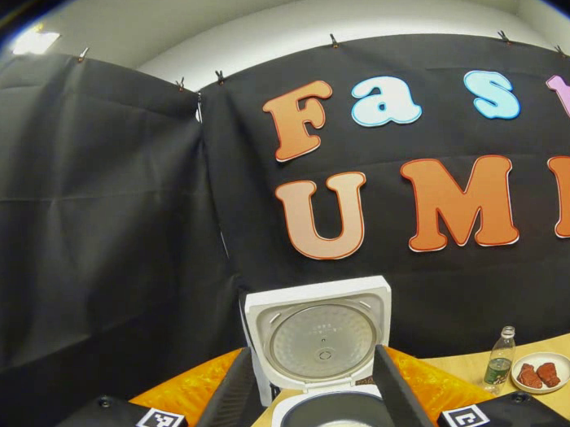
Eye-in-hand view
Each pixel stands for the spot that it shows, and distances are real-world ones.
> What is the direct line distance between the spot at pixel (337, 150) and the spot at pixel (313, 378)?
Roughly 29.6 in
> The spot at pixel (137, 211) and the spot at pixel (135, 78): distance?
Roughly 25.5 in
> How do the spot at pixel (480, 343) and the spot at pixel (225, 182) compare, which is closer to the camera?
The spot at pixel (480, 343)
